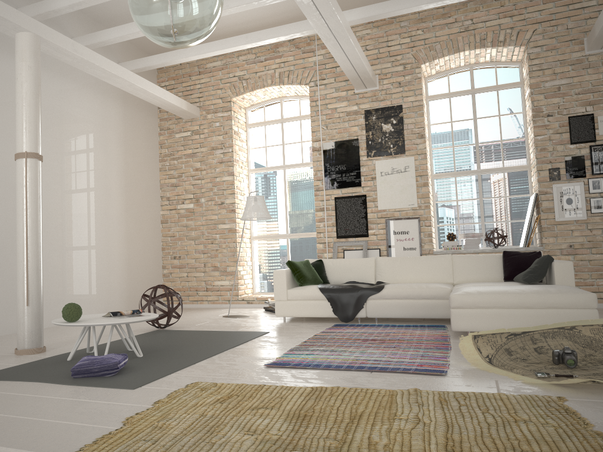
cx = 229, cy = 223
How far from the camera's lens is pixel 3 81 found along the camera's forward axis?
22.0 ft

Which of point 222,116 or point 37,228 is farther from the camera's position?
point 222,116

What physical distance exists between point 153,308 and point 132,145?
3582 mm

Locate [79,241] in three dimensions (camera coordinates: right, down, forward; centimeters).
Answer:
(-223, 27, 783)

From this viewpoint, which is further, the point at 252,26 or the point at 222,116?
the point at 222,116

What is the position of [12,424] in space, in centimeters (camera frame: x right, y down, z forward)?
(-111, 103, 269)

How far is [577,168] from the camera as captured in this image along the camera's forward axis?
719 centimetres

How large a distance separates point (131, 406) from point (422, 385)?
1732 millimetres

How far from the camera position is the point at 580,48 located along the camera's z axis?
726 centimetres

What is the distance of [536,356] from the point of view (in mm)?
3747

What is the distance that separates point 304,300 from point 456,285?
1840 millimetres

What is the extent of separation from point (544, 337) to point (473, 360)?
680mm

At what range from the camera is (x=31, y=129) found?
200 inches

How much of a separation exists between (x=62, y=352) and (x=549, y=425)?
399 cm

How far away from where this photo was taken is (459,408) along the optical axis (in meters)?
2.65

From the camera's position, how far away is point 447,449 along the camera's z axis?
210 centimetres

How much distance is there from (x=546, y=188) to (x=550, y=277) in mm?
2147

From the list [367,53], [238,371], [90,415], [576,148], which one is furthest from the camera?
[367,53]

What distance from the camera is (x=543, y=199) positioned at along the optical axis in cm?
734

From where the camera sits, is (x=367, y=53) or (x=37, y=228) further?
(x=367, y=53)

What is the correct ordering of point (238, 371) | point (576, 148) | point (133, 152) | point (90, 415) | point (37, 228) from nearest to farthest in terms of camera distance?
point (90, 415)
point (238, 371)
point (37, 228)
point (576, 148)
point (133, 152)

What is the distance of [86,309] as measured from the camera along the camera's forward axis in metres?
7.87

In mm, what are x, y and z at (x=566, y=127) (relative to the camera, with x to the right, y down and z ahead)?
(4677, -1331, 7284)
